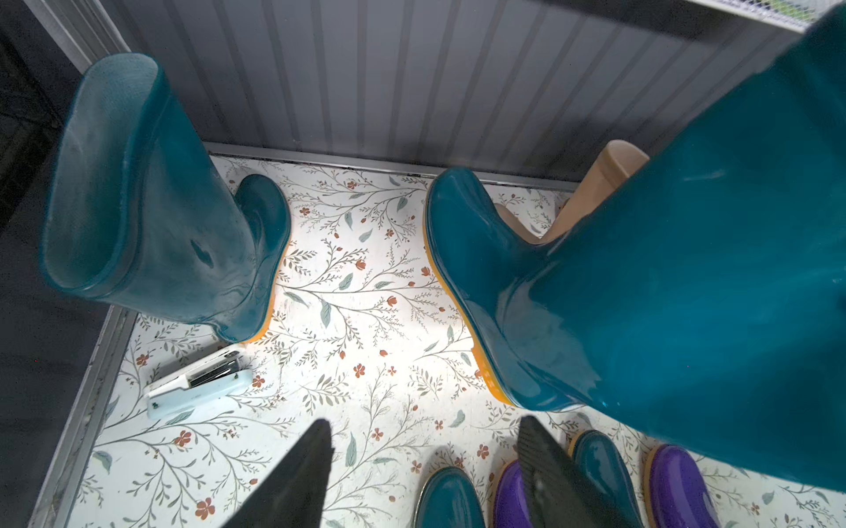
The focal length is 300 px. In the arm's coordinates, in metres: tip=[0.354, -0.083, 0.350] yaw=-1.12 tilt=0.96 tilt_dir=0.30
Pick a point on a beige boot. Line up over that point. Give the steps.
Beige boot: pixel (621, 158)
Where the gripper would land: (371, 426)
Offset right in the picture ≈ 0.206 m
Offset up in the picture ≈ 0.212 m
Picture right, in the arm's axes = (cos(yaw), sin(yaw)) = (cos(-1.12), sin(-1.12)) = (0.436, -0.900)
Picture up, in the arm's axes = (-sin(yaw), cos(yaw)) = (0.900, 0.436)
Move = offset right × picture right + offset up × picture up = 0.206 × (0.436, -0.900) + 0.212 × (0.900, 0.436) = (0.281, -0.093) m
Target = tip + move = (0.354, -0.083) + (0.281, -0.093) = (0.635, -0.176) m
Distance to move = √(0.281² + (-0.093)²) = 0.296 m
Lined up already (within 0.02 m)? 0.296 ≥ 0.02, so no
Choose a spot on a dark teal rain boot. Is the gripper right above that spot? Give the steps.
Dark teal rain boot: pixel (151, 243)
Where the gripper would land: (371, 426)
Offset right in the picture ≈ -0.156 m
Offset up in the picture ≈ 0.098 m
Picture right, in the arm's axes = (cos(yaw), sin(yaw)) = (cos(-1.12), sin(-1.12)) = (0.436, -0.900)
Picture up, in the arm's axes = (-sin(yaw), cos(yaw)) = (0.900, 0.436)
Move = offset right × picture right + offset up × picture up = -0.156 × (0.436, -0.900) + 0.098 × (0.900, 0.436) = (0.020, 0.183) m
Target = tip + move = (0.354, -0.083) + (0.020, 0.183) = (0.374, 0.100) m
Distance to move = √(0.020² + 0.183²) = 0.184 m
Lined up (within 0.02 m)? 0.184 ≥ 0.02, so no
